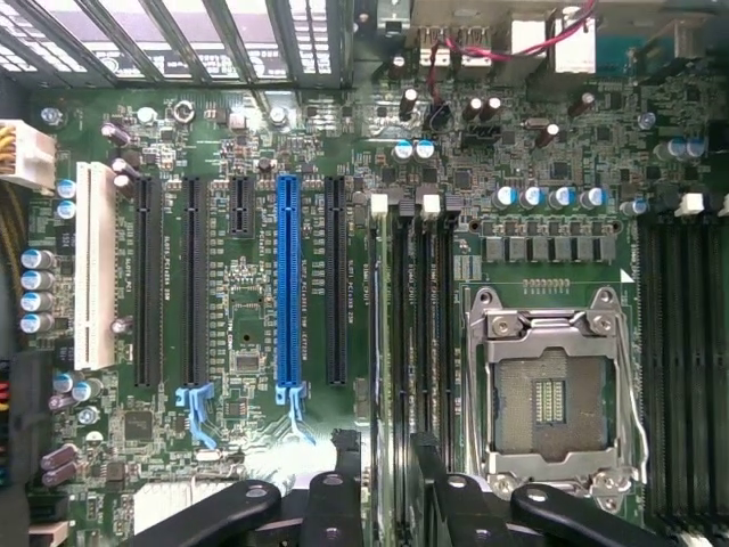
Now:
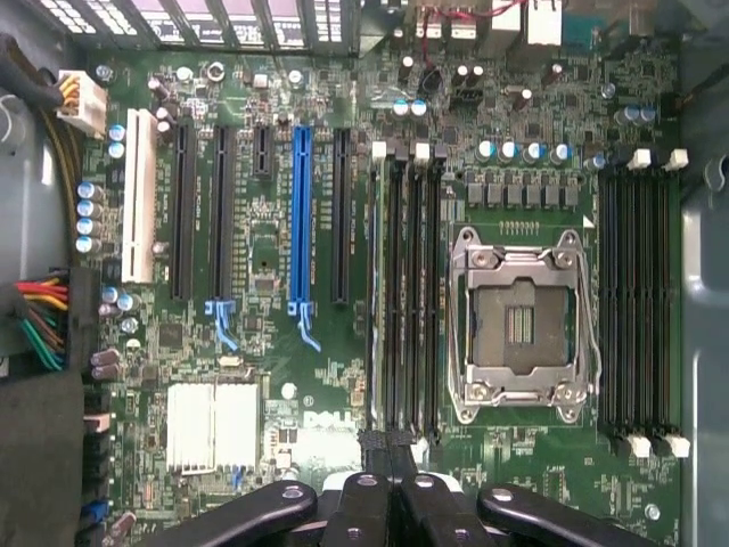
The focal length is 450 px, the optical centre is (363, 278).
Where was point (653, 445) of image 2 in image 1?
[713, 544]
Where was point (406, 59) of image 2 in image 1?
[408, 92]
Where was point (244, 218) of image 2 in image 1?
[221, 284]
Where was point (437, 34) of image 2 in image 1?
[445, 62]
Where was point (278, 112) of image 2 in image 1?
[259, 157]
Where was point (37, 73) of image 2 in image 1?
out of view
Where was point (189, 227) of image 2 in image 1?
[156, 297]
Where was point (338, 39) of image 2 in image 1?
[327, 70]
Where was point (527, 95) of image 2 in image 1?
[554, 130]
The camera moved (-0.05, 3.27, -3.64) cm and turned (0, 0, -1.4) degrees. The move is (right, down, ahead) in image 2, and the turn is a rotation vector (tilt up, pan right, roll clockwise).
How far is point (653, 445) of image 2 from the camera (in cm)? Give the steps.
Match in image 1: (713, 544)
Lens distortion: small
Without the rotation = (713, 544) rotated by (0, 0, 1.4) degrees = (706, 552)
Shift in y = 552 - 445 = 107 px
Pixels from centre = 552 - 278 = 274 px
Depth = (focal length × move down - pixels from centre × move ahead) / shift = (450 × 3.27 - 274 × (-3.64)) / 107 = (1471.5 - (-997.36)) / 107 = 2468.86 / 107 = 23.1 cm
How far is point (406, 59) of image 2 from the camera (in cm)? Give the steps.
Match in image 1: (408, 92)
Lens distortion: small
Without the rotation = (408, 92) rotated by (0, 0, 1.4) degrees = (413, 93)
Shift in y = 93 - 59 = 34 px
Pixels from centre = 93 - 278 = -185 px
Depth = (focal length × move down - pixels from centre × move ahead) / shift = (450 × 3.27 - (-185) × (-3.64)) / 34 = (1471.5 - 673.4) / 34 = 798.1 / 34 = 23.5 cm
